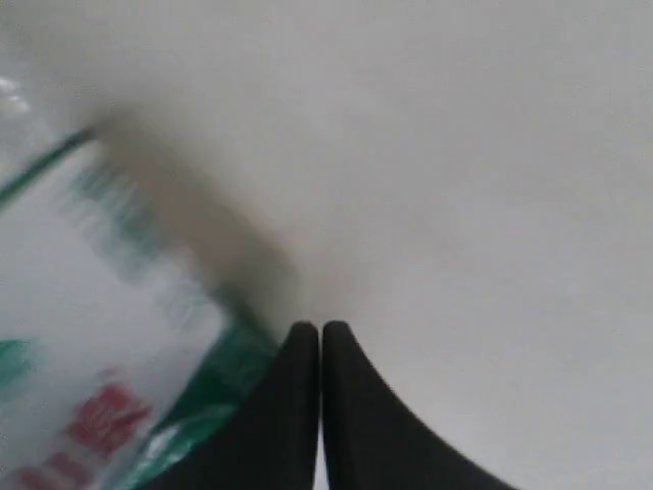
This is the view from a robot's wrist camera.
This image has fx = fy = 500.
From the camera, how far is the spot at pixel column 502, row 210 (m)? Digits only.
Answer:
0.090
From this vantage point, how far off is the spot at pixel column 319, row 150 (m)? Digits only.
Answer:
0.090
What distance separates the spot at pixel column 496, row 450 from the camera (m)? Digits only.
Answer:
0.130
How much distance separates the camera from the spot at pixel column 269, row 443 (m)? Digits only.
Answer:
0.069
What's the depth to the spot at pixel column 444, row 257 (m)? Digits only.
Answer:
0.098
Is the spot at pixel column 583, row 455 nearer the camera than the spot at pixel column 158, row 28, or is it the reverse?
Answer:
spot at pixel column 158, row 28
